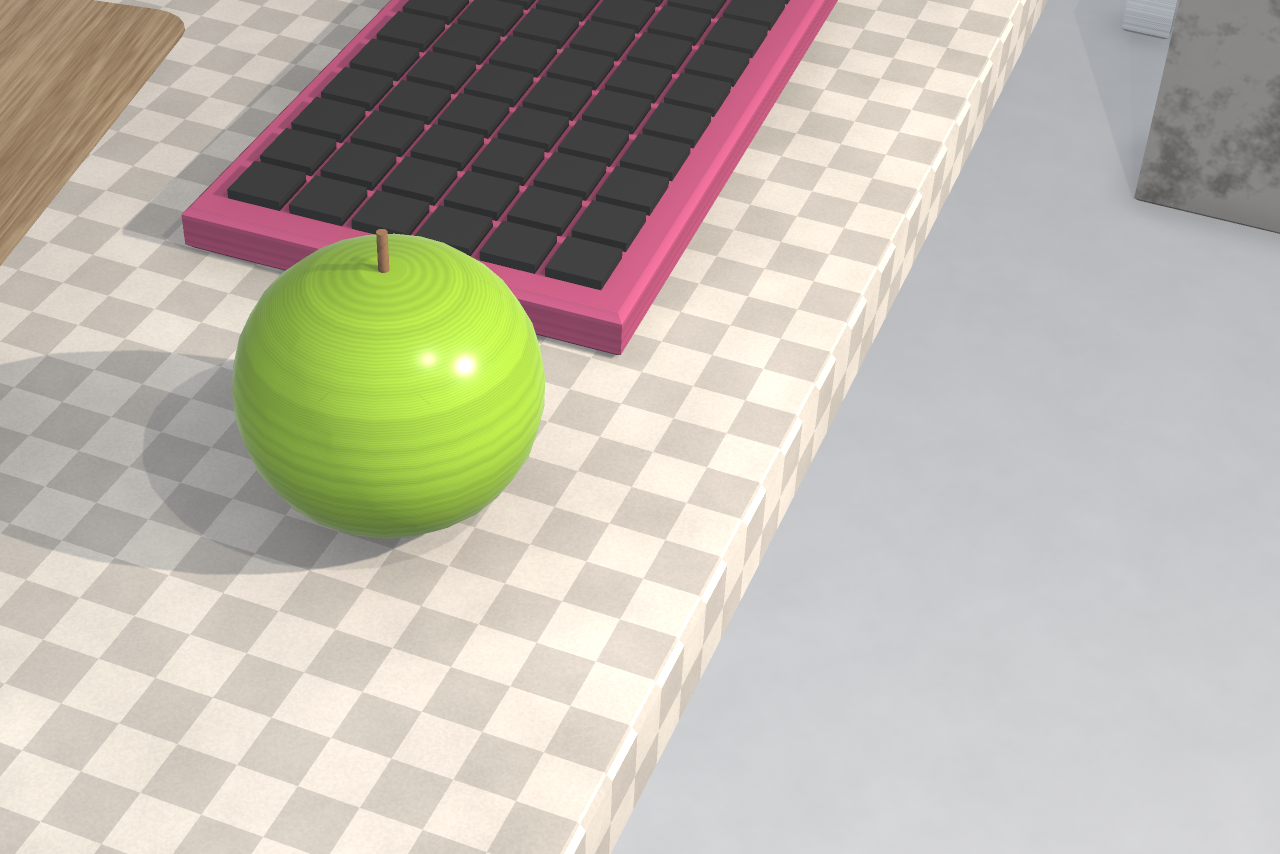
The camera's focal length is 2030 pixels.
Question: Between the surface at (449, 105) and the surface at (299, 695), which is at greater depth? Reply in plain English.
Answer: The surface at (449, 105) is deeper.

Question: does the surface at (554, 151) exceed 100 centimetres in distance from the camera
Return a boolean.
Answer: False

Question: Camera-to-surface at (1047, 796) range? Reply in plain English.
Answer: About 135.5 centimetres.

